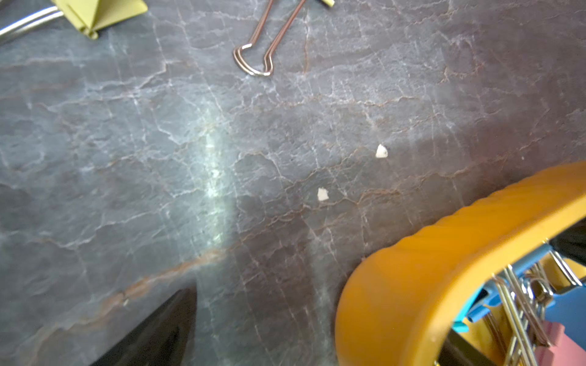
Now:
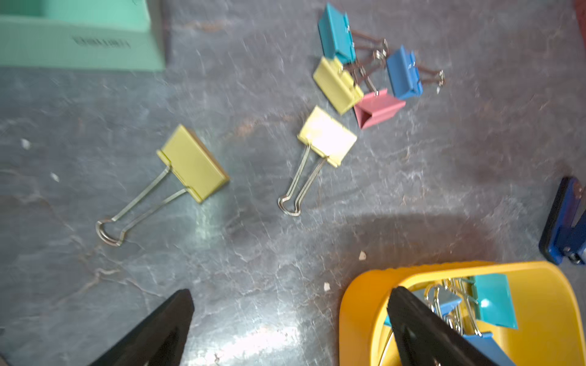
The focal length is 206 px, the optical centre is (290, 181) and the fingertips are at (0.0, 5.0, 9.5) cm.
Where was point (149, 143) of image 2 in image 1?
out of view
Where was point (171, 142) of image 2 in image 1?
out of view
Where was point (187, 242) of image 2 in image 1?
[68, 104]
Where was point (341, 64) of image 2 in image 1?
out of view
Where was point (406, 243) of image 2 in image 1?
[452, 138]
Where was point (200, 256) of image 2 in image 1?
[92, 128]
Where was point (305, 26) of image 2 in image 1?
out of view
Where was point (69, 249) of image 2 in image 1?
out of view
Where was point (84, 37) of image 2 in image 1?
out of view
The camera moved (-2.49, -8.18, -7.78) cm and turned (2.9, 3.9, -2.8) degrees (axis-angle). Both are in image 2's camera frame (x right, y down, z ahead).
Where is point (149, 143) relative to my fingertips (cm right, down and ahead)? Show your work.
In image 1: out of view, so can't triangulate
Depth ≈ 17.1 cm
Right of the camera ≈ -11.8 cm
Down from the camera ≈ -3.0 cm
From the fingertips = (right, down, depth) - fingertips = (-11.8, -3.0, 17.1) - (0.0, 5.0, 9.5) = (-11.8, -8.0, 7.6) cm
Between the fingers? no
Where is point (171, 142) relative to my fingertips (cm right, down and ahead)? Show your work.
In image 1: out of view, so can't triangulate
Depth ≈ 16.3 cm
Right of the camera ≈ -9.5 cm
Down from the camera ≈ -2.9 cm
From the fingertips = (right, down, depth) - fingertips = (-9.5, -2.9, 16.3) - (0.0, 5.0, 9.5) = (-9.5, -7.9, 6.8) cm
Between the fingers? no
